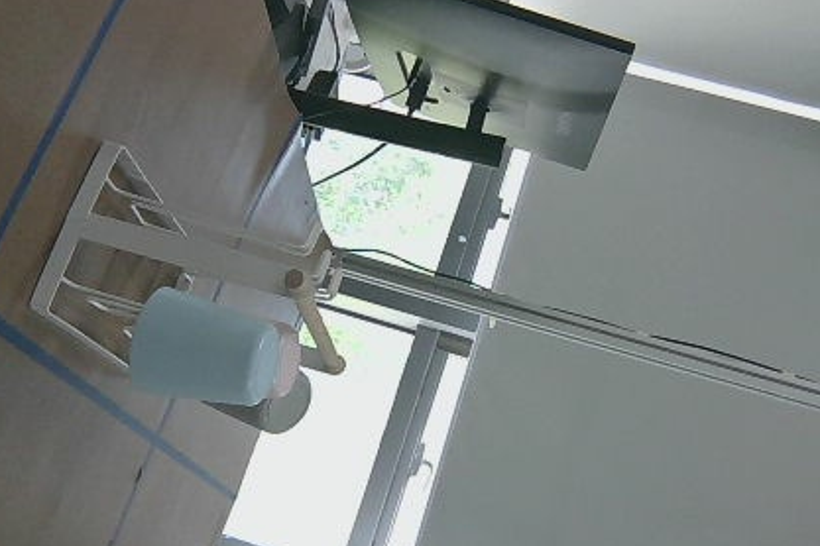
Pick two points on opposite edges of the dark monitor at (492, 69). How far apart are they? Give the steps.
Actual size ≈ 31.0 cm
Edge pixels: (357, 26), (609, 107)
Size in the image = sqrt((609 - 357)^2 + (107 - 26)^2) = 265 px
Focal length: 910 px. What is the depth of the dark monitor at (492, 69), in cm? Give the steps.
Distance from the camera = focal length * actual size / size in the image = 910 * 31.0 / 265 = 106.5 cm
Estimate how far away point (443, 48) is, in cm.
104.6
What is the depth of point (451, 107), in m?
1.252
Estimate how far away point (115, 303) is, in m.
0.667
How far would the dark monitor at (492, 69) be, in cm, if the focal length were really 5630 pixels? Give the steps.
Distance from the camera = focal length * actual size / size in the image = 5630 * 31.0 / 265 = 658.6 cm
